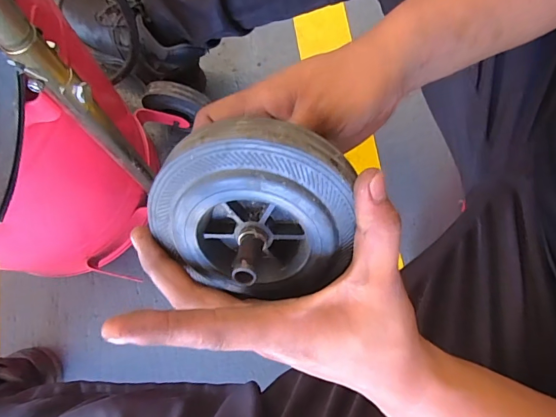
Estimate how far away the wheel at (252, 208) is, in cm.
22.3
